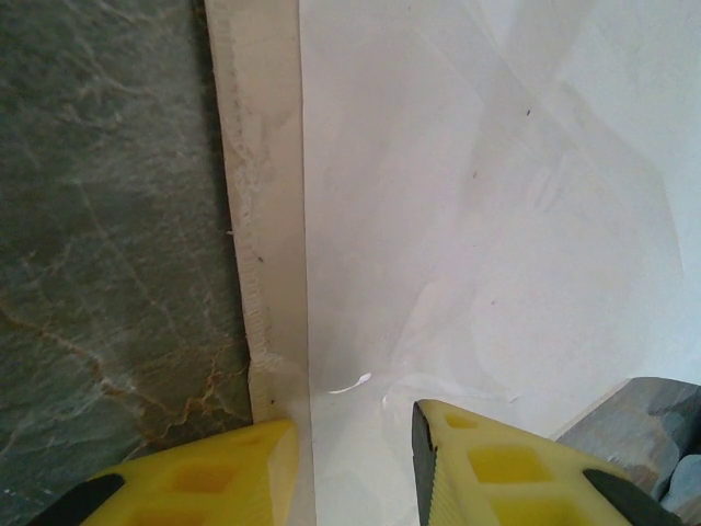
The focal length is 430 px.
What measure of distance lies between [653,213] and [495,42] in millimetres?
113

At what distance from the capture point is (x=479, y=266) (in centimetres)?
10.9

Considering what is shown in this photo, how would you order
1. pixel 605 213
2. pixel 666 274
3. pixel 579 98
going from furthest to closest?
pixel 666 274 → pixel 605 213 → pixel 579 98

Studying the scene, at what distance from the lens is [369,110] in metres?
0.076

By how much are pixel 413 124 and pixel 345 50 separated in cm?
2.0

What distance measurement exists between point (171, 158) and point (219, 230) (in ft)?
0.045

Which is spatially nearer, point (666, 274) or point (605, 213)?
point (605, 213)

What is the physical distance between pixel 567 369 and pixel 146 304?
152 millimetres

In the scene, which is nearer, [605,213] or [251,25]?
[251,25]

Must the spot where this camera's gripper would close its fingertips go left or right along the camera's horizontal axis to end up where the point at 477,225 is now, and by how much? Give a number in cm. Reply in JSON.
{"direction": "right", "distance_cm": 3.0}

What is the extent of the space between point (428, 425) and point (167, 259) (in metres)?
0.054

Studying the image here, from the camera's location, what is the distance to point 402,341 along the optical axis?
102 millimetres

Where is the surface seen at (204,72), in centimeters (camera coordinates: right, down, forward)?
(-2.0, -2.7, 6.1)

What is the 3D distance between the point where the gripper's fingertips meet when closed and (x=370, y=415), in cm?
1.3

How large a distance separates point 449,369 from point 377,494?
0.131 ft

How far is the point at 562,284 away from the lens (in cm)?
13.7

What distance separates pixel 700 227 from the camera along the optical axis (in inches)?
7.56

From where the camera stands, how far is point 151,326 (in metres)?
0.069

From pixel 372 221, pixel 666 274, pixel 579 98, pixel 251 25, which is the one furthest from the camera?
pixel 666 274

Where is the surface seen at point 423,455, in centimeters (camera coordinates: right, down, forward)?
(1.4, 3.5, 7.8)

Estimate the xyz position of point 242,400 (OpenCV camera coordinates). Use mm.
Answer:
(-20, 27, 84)

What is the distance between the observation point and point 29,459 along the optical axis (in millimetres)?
65

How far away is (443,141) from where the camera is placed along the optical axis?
0.088 metres

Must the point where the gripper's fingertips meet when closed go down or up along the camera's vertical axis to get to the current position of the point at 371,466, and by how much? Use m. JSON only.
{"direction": "down", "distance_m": 0.018}

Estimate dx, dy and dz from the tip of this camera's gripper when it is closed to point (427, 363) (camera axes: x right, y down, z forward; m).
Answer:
(0.020, -0.009, 0.017)

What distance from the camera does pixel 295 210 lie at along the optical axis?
0.246ft

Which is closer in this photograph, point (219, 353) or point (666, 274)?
point (219, 353)
